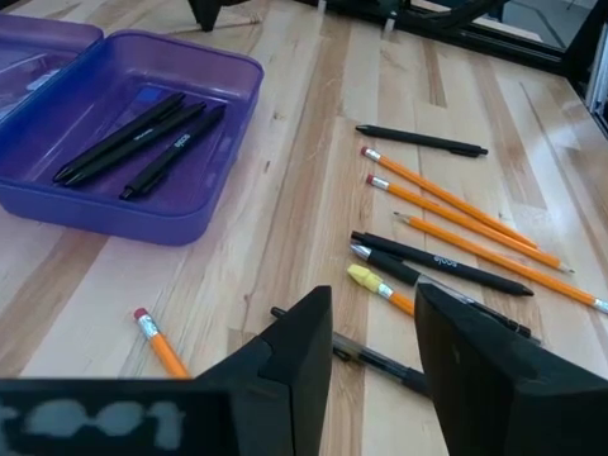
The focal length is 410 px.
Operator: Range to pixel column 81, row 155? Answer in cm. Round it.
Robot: 30 centimetres
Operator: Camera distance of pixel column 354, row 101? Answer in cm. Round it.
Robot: 45 centimetres
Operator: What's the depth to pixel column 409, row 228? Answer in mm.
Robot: 327 millimetres
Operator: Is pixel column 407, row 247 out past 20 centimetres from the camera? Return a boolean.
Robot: True
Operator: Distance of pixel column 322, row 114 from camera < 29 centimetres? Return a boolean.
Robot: False
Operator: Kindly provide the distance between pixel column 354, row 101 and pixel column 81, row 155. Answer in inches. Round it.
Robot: 11 inches
